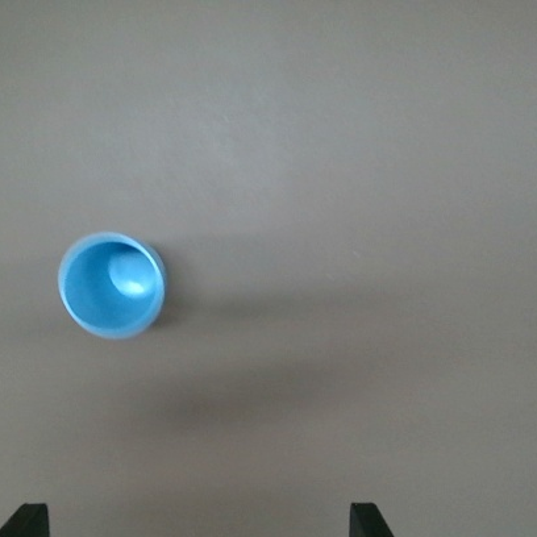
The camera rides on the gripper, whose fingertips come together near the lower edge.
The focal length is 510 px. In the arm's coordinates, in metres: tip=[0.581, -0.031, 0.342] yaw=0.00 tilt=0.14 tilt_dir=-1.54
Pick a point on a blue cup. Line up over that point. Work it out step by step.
Blue cup: at (111, 273)
Where the gripper would land: (220, 303)
Offset right in the image ≈ -0.105 m
Offset up in the image ≈ 0.033 m
Image right, in the arm's axes = (cos(yaw), sin(yaw)) = (cos(0.00), sin(0.00)) = (1.000, 0.000)
Image up, in the arm's axes = (-sin(yaw), cos(yaw)) = (0.000, 1.000)
Move = offset right · image right + offset up · image up = -0.105 · (1.000, 0.000) + 0.033 · (0.000, 1.000) = (-0.105, 0.033) m
Goal = tip + move = (0.581, -0.031) + (-0.105, 0.033) = (0.476, 0.002) m
Length of the move = √((-0.105)² + 0.033²) = 0.110 m
Lined up before the move (within 0.02 m)? 0.110 ≥ 0.02, so no
